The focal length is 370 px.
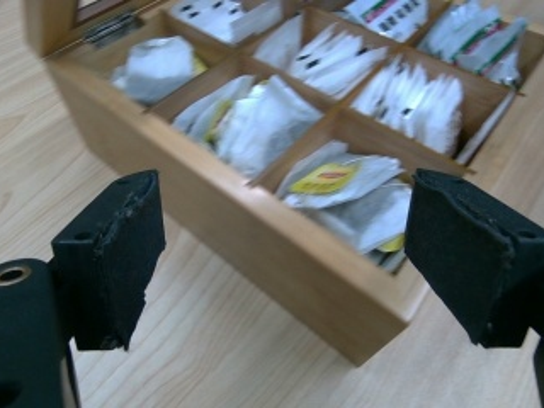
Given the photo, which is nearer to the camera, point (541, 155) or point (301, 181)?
point (301, 181)

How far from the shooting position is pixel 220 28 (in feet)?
0.802

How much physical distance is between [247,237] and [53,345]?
12.1 centimetres

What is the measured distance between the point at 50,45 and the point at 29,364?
8.02 inches

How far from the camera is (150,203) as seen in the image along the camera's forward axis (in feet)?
0.303

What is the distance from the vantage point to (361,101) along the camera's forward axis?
0.196m

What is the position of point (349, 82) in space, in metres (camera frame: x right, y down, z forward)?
(0.043, -0.068, 0.208)

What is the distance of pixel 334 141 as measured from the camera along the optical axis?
201 mm

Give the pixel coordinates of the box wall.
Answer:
(274, 247)

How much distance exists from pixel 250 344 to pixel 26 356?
0.153 m

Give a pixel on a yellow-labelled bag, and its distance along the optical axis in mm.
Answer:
(330, 179), 169 mm

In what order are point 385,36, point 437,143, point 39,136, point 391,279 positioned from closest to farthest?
point 391,279, point 437,143, point 385,36, point 39,136

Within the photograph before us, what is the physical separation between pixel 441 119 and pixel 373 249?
0.283ft

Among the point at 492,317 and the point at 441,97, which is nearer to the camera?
the point at 492,317

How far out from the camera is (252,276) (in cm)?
20.3

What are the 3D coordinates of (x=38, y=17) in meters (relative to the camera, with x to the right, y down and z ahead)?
(-0.111, -0.088, 0.170)

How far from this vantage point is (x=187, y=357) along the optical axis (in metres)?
0.187

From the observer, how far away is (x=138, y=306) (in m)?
0.084

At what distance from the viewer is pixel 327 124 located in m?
0.191
